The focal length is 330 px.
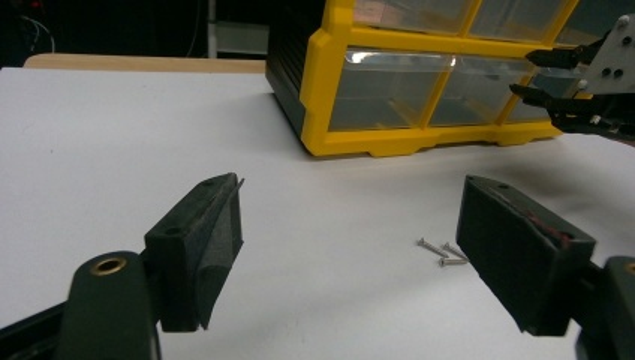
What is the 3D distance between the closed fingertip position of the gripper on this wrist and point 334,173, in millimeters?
191

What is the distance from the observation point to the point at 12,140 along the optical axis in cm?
25.5

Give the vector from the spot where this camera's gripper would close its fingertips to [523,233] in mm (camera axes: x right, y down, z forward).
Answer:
(39, 5, -37)

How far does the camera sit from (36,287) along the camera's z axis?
17.4 centimetres

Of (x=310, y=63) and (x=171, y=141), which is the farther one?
(x=171, y=141)

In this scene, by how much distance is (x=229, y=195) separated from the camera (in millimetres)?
89

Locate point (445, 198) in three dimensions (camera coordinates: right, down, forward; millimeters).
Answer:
(120, 17, 306)

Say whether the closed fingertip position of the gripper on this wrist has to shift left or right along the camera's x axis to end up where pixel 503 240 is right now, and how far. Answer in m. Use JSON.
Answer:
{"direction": "right", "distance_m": 0.038}

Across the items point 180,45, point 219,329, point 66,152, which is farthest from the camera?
point 180,45

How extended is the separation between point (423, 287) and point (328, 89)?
16.4 centimetres

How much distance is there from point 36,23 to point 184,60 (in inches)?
52.46

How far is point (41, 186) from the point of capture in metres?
0.226

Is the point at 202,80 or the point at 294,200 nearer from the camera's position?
the point at 294,200

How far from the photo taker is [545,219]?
0.075 meters

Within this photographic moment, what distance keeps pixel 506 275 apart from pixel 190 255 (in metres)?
0.076

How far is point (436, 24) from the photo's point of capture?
0.897 feet

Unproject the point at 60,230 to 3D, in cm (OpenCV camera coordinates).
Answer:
(-16.2, 3.1, 20.3)

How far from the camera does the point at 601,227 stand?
0.320m

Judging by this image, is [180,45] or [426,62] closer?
[426,62]

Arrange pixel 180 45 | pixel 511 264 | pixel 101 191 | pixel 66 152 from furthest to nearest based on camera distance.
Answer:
1. pixel 180 45
2. pixel 66 152
3. pixel 101 191
4. pixel 511 264

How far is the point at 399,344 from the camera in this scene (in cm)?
19.0

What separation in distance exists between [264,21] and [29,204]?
1646 millimetres

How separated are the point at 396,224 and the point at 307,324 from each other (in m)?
0.116

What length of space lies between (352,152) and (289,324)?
17.7 cm

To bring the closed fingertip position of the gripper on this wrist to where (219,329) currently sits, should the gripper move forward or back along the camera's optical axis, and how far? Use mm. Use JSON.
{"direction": "forward", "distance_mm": 64}

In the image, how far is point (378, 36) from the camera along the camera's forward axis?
252 mm

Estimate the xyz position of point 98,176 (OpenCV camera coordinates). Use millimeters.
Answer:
(-166, -3, 243)
